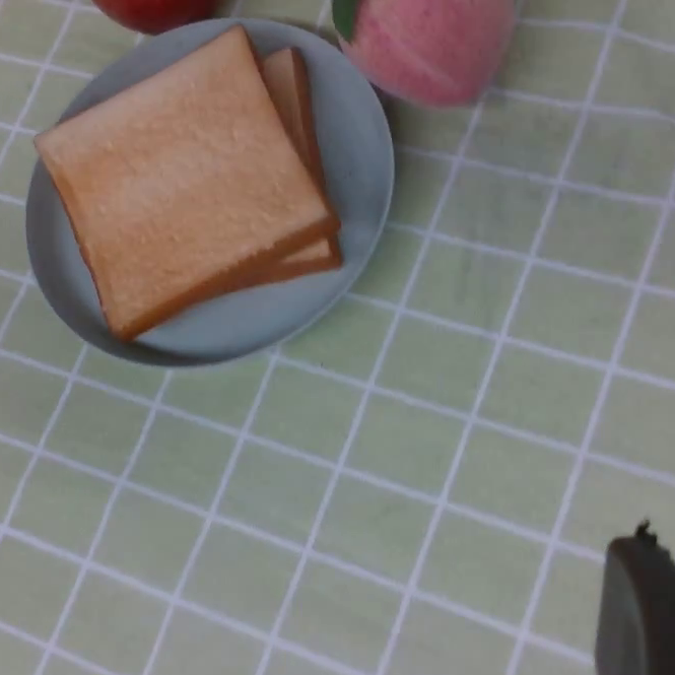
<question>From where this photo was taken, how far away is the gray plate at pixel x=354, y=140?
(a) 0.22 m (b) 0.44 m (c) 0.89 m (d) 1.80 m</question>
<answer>(b) 0.44 m</answer>
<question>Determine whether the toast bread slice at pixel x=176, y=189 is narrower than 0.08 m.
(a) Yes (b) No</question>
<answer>(b) No</answer>
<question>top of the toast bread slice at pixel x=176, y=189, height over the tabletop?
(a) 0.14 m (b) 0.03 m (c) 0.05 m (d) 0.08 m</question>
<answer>(c) 0.05 m</answer>
